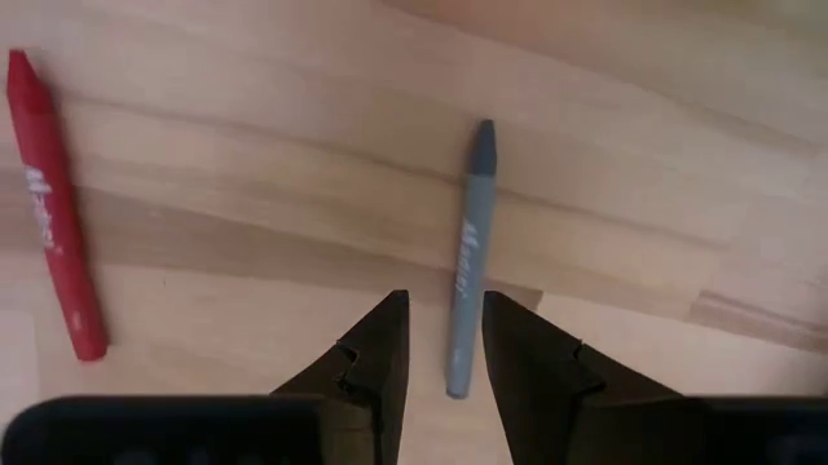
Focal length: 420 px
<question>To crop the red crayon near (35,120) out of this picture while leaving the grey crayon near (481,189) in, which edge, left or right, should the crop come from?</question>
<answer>left</answer>
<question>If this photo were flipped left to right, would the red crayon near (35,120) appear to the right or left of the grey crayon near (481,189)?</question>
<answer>right</answer>
